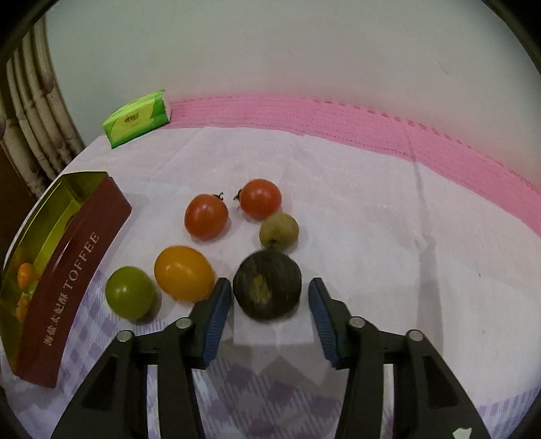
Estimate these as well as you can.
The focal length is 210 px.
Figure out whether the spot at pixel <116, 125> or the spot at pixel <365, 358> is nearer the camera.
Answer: spot at pixel <365, 358>
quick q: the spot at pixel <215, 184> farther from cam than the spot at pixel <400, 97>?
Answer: No
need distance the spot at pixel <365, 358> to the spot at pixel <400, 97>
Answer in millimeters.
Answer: 379
